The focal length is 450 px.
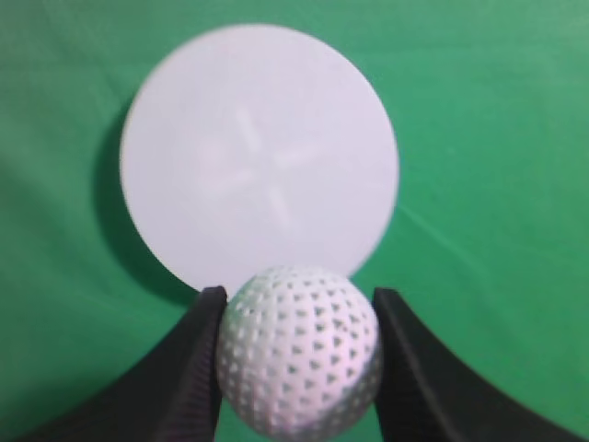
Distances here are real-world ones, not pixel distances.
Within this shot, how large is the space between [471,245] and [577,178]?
53 mm

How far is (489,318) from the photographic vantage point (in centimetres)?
20.1

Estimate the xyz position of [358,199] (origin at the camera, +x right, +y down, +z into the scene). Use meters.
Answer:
(0.028, -0.003, 0.201)

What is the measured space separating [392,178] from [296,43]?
2.83 inches

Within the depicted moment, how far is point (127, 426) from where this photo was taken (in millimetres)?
61

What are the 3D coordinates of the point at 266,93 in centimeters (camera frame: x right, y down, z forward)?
(-1.2, -4.9, 19.8)

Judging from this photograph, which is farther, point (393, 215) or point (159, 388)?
point (393, 215)

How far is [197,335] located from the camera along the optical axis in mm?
90

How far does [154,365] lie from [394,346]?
0.153 feet

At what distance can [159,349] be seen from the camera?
0.09 meters

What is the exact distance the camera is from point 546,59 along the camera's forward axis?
0.653ft

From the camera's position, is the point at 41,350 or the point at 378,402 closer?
the point at 378,402

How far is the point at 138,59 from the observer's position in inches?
8.24

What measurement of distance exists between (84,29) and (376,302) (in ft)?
0.61

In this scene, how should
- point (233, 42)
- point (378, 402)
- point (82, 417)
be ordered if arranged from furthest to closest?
1. point (233, 42)
2. point (378, 402)
3. point (82, 417)

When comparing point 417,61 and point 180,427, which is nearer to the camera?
point 180,427

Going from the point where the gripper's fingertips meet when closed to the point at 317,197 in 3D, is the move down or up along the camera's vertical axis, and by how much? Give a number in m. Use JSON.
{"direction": "up", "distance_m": 0.035}

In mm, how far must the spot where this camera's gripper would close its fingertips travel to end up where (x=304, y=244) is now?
82

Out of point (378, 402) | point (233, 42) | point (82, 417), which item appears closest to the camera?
point (82, 417)

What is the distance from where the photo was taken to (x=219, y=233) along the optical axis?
19.9 centimetres

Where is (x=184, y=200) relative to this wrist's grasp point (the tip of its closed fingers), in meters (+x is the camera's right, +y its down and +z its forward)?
(-0.050, -0.034, 0.078)

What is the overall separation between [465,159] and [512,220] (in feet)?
0.11

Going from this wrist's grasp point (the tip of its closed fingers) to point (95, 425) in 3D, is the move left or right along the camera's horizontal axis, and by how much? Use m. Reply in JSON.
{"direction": "left", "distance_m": 0.029}

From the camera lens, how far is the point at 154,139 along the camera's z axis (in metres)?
0.20

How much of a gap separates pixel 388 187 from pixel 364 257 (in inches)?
1.29

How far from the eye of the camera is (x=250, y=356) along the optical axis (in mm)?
91

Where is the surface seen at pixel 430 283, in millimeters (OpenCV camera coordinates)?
(60, 34, 202)
